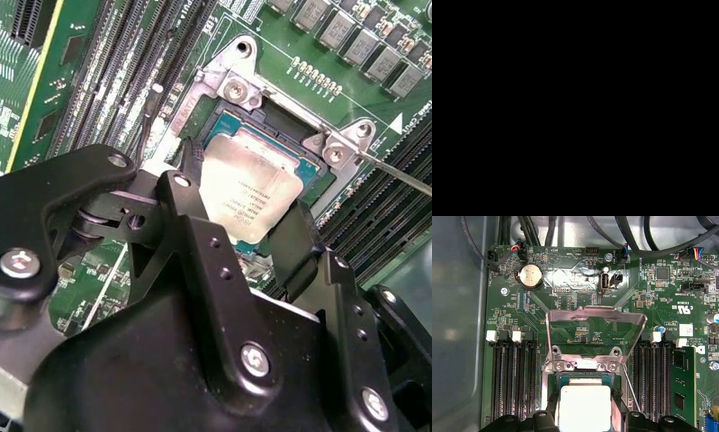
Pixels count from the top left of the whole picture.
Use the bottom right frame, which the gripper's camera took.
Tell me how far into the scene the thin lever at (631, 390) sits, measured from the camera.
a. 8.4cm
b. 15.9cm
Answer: b
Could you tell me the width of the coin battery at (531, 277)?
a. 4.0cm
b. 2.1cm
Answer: b
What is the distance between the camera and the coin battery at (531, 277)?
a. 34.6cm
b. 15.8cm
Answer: b
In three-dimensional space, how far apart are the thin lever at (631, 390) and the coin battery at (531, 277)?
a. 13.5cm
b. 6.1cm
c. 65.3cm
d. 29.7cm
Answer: a
